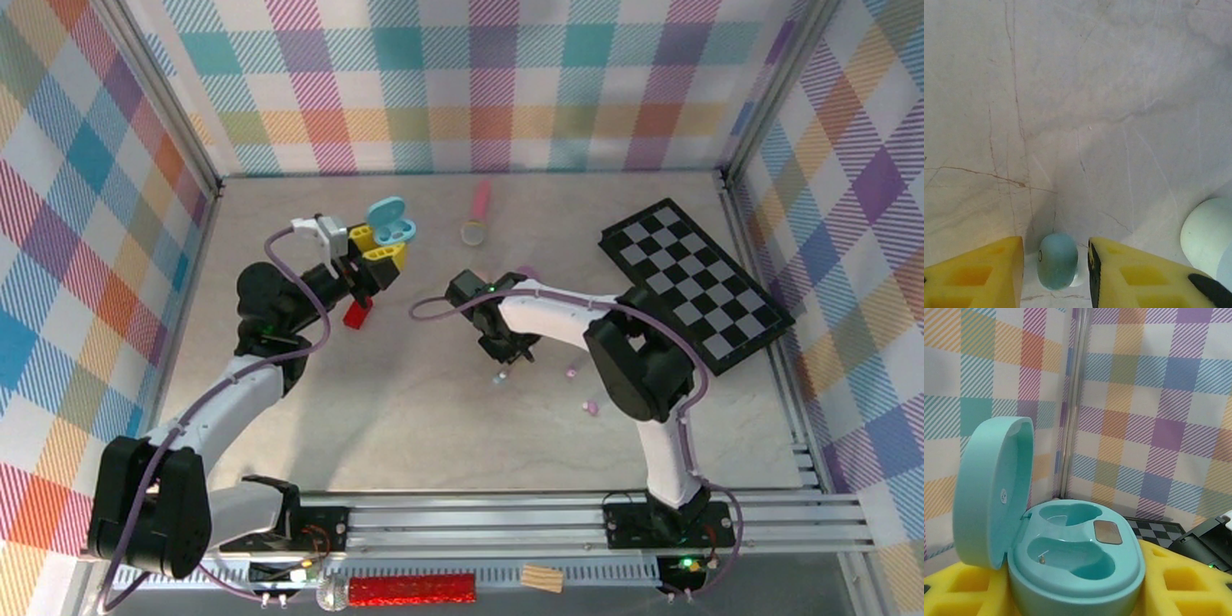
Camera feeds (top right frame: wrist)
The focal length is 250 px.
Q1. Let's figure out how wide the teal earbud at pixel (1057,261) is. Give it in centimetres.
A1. About 1.4 centimetres across.

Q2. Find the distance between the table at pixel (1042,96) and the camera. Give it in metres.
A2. It's roughly 0.079 metres from the lens.

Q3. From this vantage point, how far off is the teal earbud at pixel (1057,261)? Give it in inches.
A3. 3.5 inches or so.

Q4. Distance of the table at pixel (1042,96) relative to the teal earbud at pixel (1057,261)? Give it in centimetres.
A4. Close to 5.7 centimetres.

